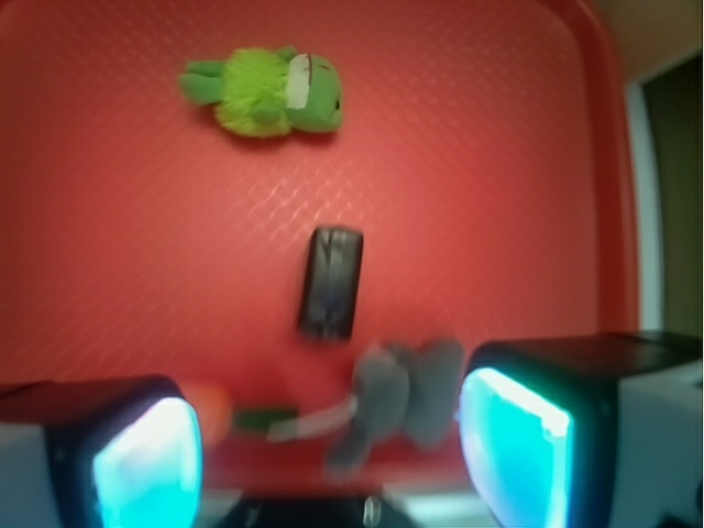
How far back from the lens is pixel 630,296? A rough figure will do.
0.18 metres

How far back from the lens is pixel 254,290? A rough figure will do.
0.17 metres

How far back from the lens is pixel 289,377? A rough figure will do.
0.17 metres

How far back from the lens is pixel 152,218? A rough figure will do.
0.17 metres

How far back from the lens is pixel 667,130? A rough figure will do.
0.20 metres

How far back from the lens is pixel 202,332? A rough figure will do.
0.17 metres

